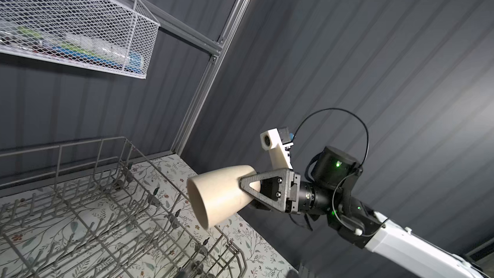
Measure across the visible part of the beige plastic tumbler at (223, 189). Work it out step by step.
Actual size ≈ 6.9 cm
Edge pixels: (217, 169), (232, 214)
Apparent size = √((232 - 217)² + (214 - 169)²) = 47 px
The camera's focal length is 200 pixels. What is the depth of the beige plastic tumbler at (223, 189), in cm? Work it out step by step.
Distance from the camera = focal length · actual size / apparent size = 200 · 6.9 / 47 = 29.4 cm
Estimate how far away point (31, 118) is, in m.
0.426
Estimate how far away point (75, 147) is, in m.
0.552
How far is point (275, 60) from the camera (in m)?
0.686
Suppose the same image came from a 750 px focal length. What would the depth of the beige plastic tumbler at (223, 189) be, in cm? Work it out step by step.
Distance from the camera = focal length · actual size / apparent size = 750 · 6.9 / 47 = 110.1 cm
